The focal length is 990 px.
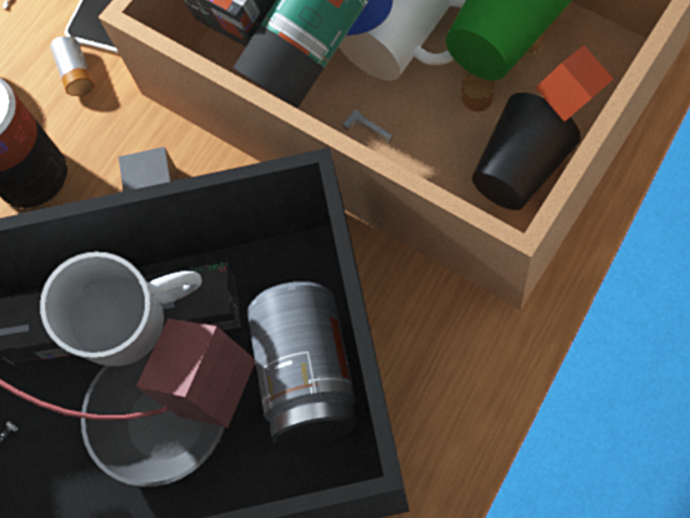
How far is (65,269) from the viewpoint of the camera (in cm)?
70.3

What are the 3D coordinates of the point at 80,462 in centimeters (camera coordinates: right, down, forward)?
(-21.0, 16.1, 80.0)

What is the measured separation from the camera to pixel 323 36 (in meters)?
0.770

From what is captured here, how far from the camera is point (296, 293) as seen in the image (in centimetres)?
74.8

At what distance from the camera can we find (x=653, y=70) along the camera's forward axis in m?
0.778

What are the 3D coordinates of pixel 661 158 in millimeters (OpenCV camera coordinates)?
(277, -88, 849)

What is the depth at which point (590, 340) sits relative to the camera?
5.662ft

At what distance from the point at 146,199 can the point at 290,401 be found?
185 millimetres

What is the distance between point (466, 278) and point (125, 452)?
30.8cm

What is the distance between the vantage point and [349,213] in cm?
85.9

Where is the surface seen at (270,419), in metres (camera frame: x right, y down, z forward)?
(-0.055, 0.119, 0.737)

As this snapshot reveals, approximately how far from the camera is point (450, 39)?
0.831 m

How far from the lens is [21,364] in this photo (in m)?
0.835

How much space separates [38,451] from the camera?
2.648 feet
